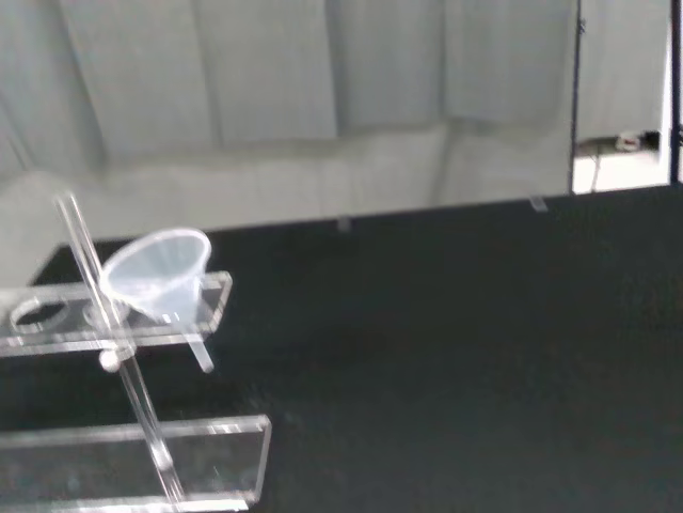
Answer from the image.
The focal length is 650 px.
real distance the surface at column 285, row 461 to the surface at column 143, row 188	0.90 m
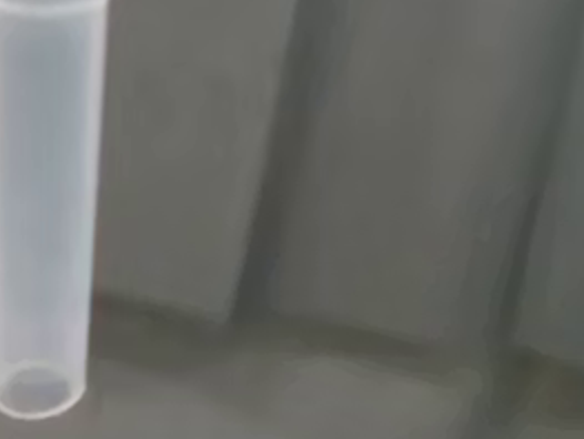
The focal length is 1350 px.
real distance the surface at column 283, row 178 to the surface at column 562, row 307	0.23 m
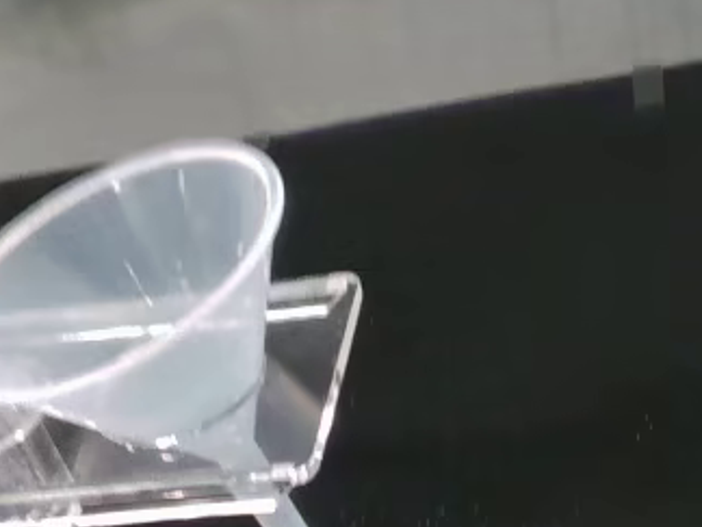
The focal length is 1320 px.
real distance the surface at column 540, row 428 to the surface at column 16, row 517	0.29 m
